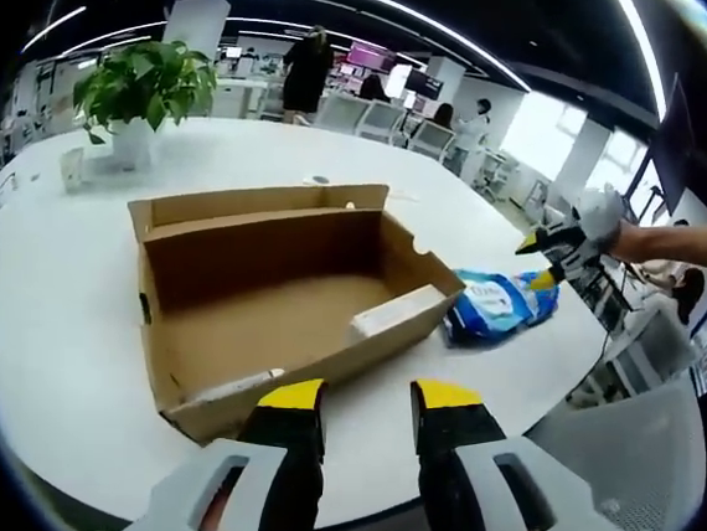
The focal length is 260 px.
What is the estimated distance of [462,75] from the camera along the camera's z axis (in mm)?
4728

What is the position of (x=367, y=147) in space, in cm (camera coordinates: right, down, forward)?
(5.2, -47.3, 97.3)

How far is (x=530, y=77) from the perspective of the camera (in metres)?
3.408

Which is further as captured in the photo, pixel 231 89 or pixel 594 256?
pixel 231 89

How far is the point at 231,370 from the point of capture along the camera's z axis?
0.686 ft

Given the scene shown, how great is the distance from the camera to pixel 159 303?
0.213m

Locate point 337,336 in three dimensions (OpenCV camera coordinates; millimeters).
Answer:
(-17, 76, 274)

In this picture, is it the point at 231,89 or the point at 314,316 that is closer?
the point at 314,316

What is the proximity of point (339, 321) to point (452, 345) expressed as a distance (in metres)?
0.148

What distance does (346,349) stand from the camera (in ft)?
0.588

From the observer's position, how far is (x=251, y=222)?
9.43 inches

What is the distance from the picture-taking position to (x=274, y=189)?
394 millimetres

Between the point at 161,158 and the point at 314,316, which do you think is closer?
the point at 314,316

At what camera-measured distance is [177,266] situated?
0.213m

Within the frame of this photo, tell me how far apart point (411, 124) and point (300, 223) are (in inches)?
123.23

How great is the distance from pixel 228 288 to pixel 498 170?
16.015ft

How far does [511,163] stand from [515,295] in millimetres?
4816
